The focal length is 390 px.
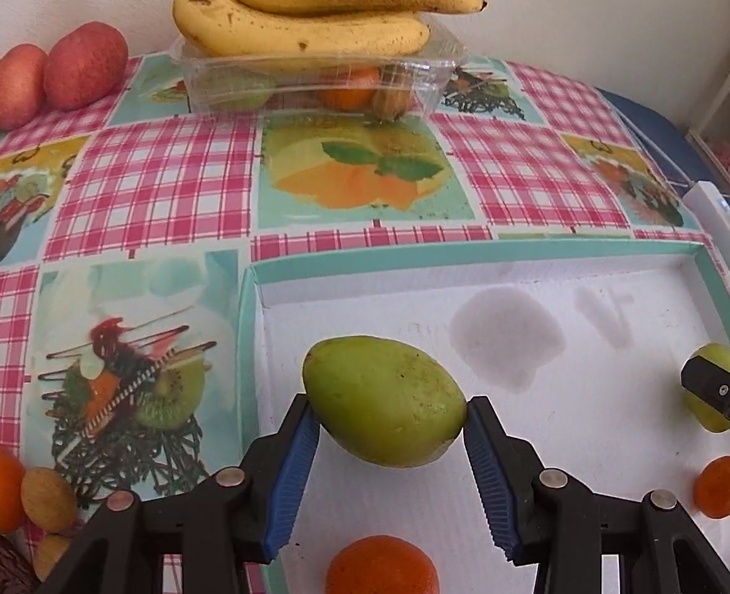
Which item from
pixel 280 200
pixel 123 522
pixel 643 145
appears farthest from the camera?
pixel 643 145

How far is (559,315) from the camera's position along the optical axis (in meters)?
0.176

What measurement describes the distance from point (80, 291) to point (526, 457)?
0.193 metres

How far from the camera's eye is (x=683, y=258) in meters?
0.200

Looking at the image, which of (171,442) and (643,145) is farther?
(643,145)

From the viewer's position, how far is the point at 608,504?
2.52 inches

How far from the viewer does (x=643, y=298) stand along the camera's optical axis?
7.57 inches

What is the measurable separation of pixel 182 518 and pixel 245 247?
0.127 metres

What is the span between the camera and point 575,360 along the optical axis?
16.5cm

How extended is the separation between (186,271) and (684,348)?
28.5cm

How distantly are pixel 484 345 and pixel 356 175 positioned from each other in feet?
0.367

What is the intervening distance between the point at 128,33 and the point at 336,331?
0.351m

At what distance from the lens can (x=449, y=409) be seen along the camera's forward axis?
10.2cm

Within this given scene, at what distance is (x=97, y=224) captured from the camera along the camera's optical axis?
0.547 ft

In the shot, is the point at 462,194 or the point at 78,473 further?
the point at 462,194

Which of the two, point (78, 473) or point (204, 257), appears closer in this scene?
point (78, 473)

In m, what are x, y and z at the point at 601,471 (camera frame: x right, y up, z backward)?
(0.106, -0.080, -0.138)

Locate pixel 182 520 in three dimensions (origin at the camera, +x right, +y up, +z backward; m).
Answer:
(-0.039, -0.047, -0.065)

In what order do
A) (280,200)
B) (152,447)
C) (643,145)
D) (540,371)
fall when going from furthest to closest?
(643,145) > (280,200) > (540,371) > (152,447)

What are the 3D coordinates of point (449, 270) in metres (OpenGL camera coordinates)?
(0.037, 0.012, -0.166)

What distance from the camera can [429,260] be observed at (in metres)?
0.158

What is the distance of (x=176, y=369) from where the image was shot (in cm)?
14.3

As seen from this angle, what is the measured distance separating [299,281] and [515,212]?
131 millimetres
